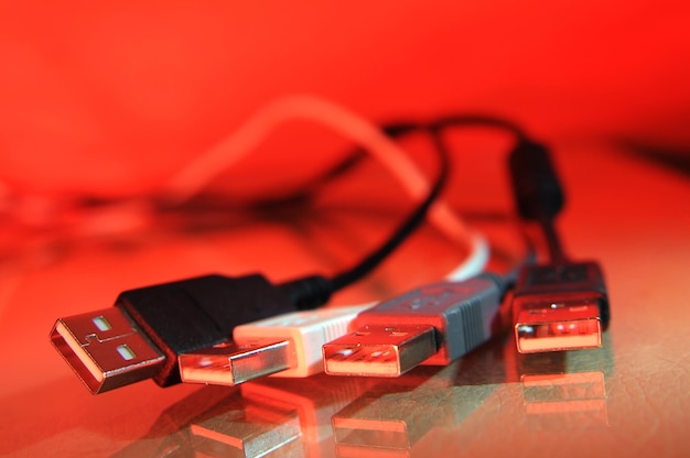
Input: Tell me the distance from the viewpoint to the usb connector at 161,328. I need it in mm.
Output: 184 mm
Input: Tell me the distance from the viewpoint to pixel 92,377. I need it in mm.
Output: 175 mm
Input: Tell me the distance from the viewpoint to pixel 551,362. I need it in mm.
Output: 182 mm
